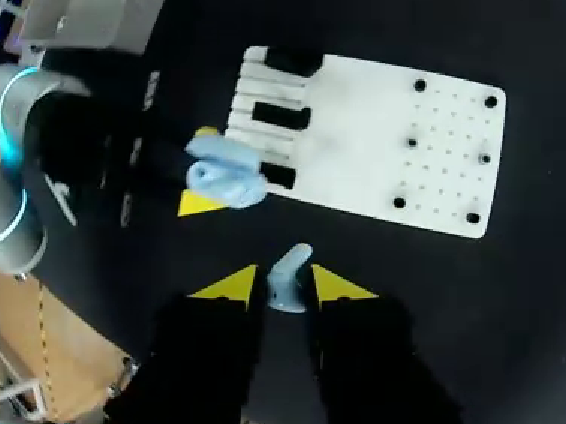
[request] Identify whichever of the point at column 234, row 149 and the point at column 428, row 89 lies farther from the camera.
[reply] The point at column 428, row 89 is deeper.
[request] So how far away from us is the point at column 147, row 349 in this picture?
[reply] The camera is 42.2 cm from the point at column 147, row 349.
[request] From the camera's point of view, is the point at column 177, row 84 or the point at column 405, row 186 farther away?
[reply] The point at column 177, row 84 lies farther out.
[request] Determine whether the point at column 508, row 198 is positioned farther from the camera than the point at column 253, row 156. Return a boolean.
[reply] true
